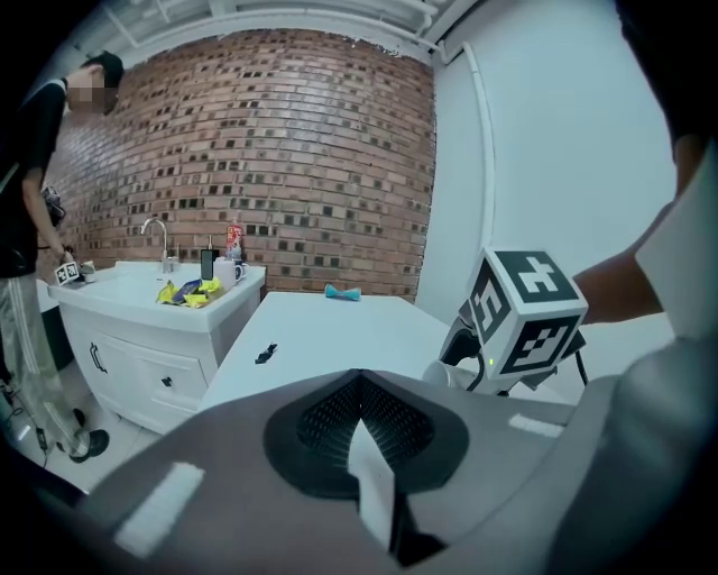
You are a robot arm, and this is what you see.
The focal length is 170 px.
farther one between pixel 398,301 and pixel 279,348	Pixel 398,301
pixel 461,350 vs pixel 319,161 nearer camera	Pixel 461,350
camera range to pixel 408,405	6.6 cm
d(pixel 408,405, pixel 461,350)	19.5 cm
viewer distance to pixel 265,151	59.9 cm
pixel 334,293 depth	64.8 cm
